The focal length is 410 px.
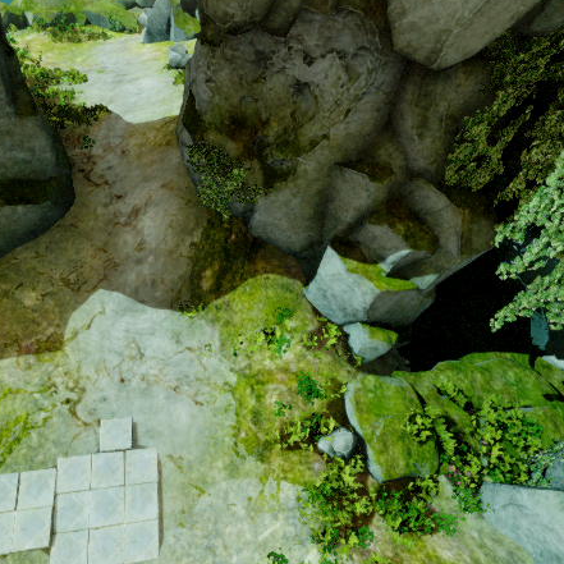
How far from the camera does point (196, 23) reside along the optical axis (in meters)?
20.4

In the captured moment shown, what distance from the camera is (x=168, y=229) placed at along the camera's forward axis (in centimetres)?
1191

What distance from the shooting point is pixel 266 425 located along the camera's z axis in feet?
36.3

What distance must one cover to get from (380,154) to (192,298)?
21.5 ft

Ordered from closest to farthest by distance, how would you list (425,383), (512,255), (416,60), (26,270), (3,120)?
(416,60), (3,120), (26,270), (425,383), (512,255)

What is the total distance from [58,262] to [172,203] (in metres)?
4.00

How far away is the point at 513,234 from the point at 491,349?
6.62 meters

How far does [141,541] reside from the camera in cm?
945

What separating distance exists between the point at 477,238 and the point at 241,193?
19.4 ft

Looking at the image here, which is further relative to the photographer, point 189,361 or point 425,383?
point 425,383

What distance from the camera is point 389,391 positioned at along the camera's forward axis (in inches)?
465

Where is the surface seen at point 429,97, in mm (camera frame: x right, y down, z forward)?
(3100, -3969, 9068)

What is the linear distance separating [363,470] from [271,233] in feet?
21.9

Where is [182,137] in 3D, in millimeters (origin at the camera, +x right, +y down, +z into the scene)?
(-2605, -3744, 10225)

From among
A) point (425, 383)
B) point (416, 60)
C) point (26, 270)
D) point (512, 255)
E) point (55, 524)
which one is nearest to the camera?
point (416, 60)

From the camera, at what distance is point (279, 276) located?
467 inches

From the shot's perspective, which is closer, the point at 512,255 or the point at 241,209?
the point at 241,209

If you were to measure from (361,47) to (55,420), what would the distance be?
11.4 meters

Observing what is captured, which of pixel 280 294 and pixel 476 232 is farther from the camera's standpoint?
pixel 280 294

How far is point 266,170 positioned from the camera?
34.1ft

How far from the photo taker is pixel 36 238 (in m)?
12.1

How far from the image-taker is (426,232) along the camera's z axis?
34.0ft

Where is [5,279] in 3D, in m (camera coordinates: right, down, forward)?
(-8.19, -0.08, 11.26)
